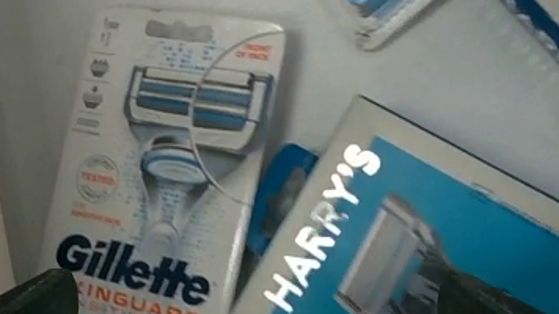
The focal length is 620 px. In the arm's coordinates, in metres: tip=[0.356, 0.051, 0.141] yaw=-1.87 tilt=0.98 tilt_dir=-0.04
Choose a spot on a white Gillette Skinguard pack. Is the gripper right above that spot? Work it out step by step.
White Gillette Skinguard pack: at (168, 129)
Going straight down, the gripper lands at: (341, 261)
Offset right in the image ≈ -0.085 m
Offset up in the image ≈ 0.059 m
Image right, in the arm's axes = (cos(yaw), sin(yaw)) = (cos(-1.87), sin(-1.87)) = (-0.295, -0.956)
Image up, in the arm's axes = (-sin(yaw), cos(yaw)) = (0.956, -0.295)
Move = offset right · image right + offset up · image up = -0.085 · (-0.295, -0.956) + 0.059 · (0.956, -0.295) = (0.081, 0.064) m
Target = tip + move = (0.356, 0.051) + (0.081, 0.064) = (0.437, 0.115) m
Distance to move = √(0.081² + 0.064²) = 0.103 m
Lined up (within 0.02 m)? 0.103 ≥ 0.02, so no
